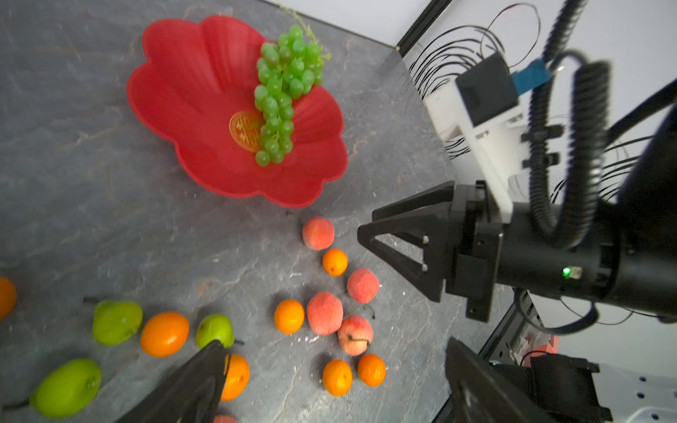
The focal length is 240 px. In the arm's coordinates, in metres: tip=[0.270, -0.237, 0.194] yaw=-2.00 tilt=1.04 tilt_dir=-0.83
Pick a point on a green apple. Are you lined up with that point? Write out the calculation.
Green apple: at (215, 328)
Spot straight below the gripper: (232, 341)
Offset right in the image ≈ -0.022 m
Offset up in the image ≈ 0.010 m
Image right, in the arm's axes = (cos(yaw), sin(yaw)) = (cos(-2.00), sin(-2.00)) = (-0.416, -0.909)
Image up, in the arm's axes = (-sin(yaw), cos(yaw)) = (0.909, -0.416)
Move = offset right × image right + offset up × image up = -0.022 × (-0.416, -0.909) + 0.010 × (0.909, -0.416) = (0.018, 0.016) m
Goal = tip + move = (0.270, -0.237) + (0.018, 0.016) = (0.288, -0.221) m
Length of the move = √(0.018² + 0.016²) = 0.024 m
Lined up (within 0.02 m)? 0.024 ≥ 0.02, so no
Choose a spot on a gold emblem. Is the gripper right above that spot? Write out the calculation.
Gold emblem: at (245, 121)
Spot straight below the gripper: (232, 341)
Offset right in the image ≈ -0.028 m (measured in the arm's xy plane; from this camera angle, the point appears right of the landing spot)
Offset up in the image ≈ 0.254 m
Image right, in the arm's axes = (cos(yaw), sin(yaw)) = (cos(-2.00), sin(-2.00)) = (-0.416, -0.909)
Image up, in the arm's axes = (-sin(yaw), cos(yaw)) = (0.909, -0.416)
Move = offset right × image right + offset up × image up = -0.028 × (-0.416, -0.909) + 0.254 × (0.909, -0.416) = (0.243, -0.080) m
Goal = tip + move = (0.270, -0.237) + (0.243, -0.080) = (0.513, -0.317) m
Length of the move = √(0.243² + (-0.080)²) = 0.256 m
Lined up (within 0.02 m)? 0.256 ≥ 0.02, so no
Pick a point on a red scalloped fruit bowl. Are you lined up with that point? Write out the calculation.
Red scalloped fruit bowl: at (191, 90)
Spot straight below the gripper: (232, 341)
Offset right in the image ≈ -0.095 m
Offset up in the image ≈ 0.259 m
Image right, in the arm's axes = (cos(yaw), sin(yaw)) = (cos(-2.00), sin(-2.00)) = (-0.416, -0.909)
Image up, in the arm's axes = (-sin(yaw), cos(yaw)) = (0.909, -0.416)
Move = offset right × image right + offset up × image up = -0.095 × (-0.416, -0.909) + 0.259 × (0.909, -0.416) = (0.275, -0.021) m
Goal = tip + move = (0.270, -0.237) + (0.275, -0.021) = (0.545, -0.258) m
Length of the move = √(0.275² + (-0.021)²) = 0.276 m
Lined up (within 0.02 m)? 0.276 ≥ 0.02, so no
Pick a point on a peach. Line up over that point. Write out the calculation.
Peach: at (355, 332)
Spot straight below the gripper: (232, 341)
Offset right in the image ≈ 0.127 m
Offset up in the image ≈ 0.005 m
Image right, in the arm's axes = (cos(yaw), sin(yaw)) = (cos(-2.00), sin(-2.00)) = (-0.416, -0.909)
Image up, in the arm's axes = (-sin(yaw), cos(yaw)) = (0.909, -0.416)
Move = offset right × image right + offset up × image up = 0.127 × (-0.416, -0.909) + 0.005 × (0.909, -0.416) = (-0.048, -0.118) m
Goal = tip + move = (0.270, -0.237) + (-0.048, -0.118) = (0.222, -0.355) m
Length of the move = √((-0.048)² + (-0.118)²) = 0.127 m
Lined up already (within 0.02 m)? 0.127 ≥ 0.02, so no
